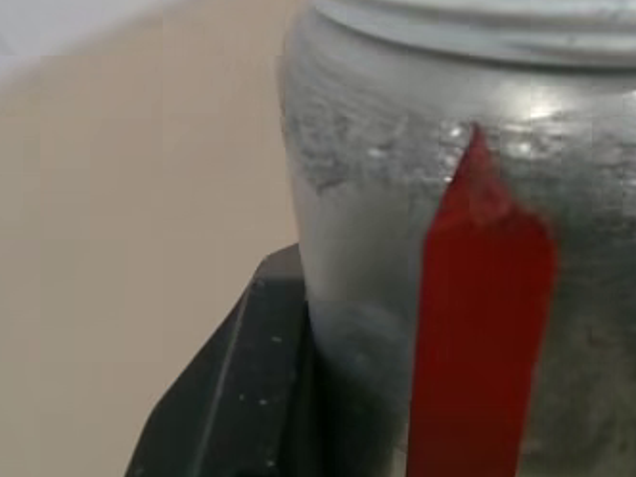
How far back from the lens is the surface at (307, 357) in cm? 7.0
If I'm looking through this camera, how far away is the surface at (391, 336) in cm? 6.2
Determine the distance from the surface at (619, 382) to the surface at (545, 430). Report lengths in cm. 0.7
